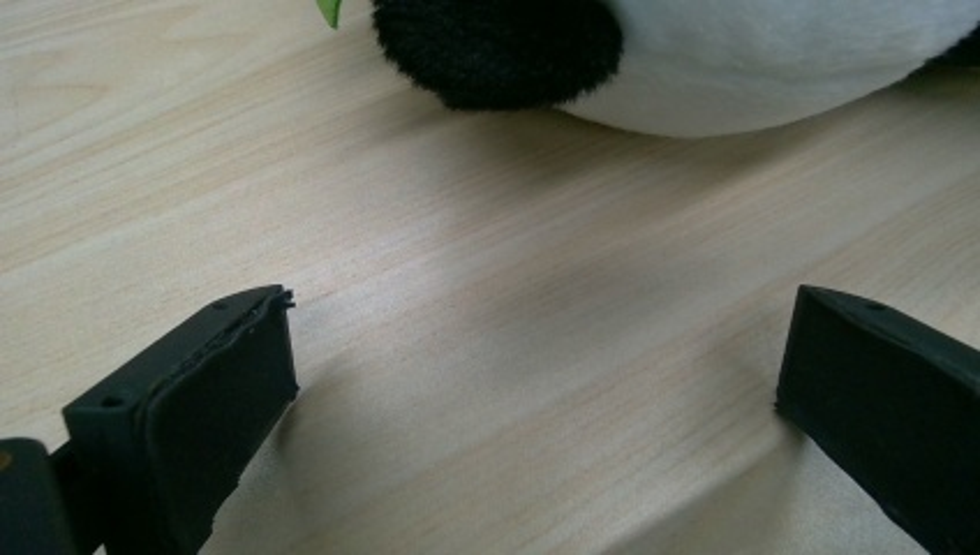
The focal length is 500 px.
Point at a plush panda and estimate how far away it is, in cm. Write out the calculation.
Location: (682, 68)
Endpoints: (398, 68), (916, 68)
Apparent size = 916 - 398 = 518 px
Physical size ≈ 8.3 cm
Distance from the camera = focal length × physical size / apparent size = 500 × 8.3 / 518 = 8.0 cm
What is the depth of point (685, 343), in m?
0.104
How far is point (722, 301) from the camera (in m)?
0.107
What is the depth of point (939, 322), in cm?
10.4
